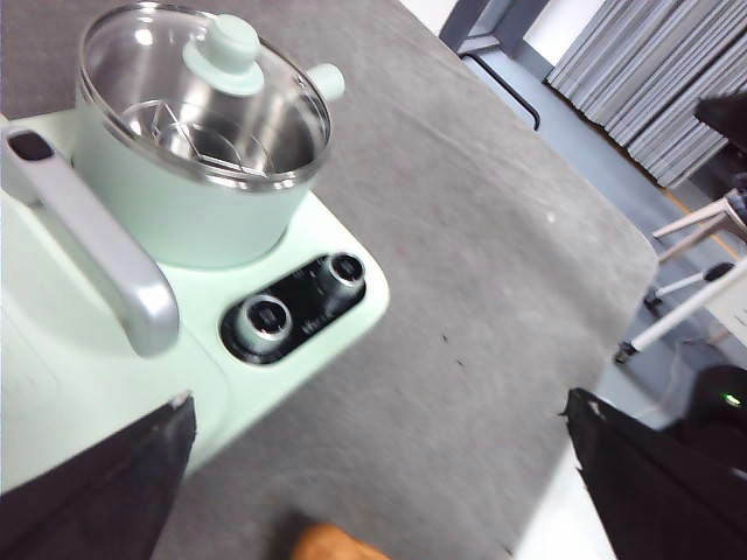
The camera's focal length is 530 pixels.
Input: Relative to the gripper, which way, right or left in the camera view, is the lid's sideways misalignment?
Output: left
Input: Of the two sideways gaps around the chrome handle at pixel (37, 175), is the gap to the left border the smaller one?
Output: yes
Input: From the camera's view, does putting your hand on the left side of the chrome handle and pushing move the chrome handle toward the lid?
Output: yes
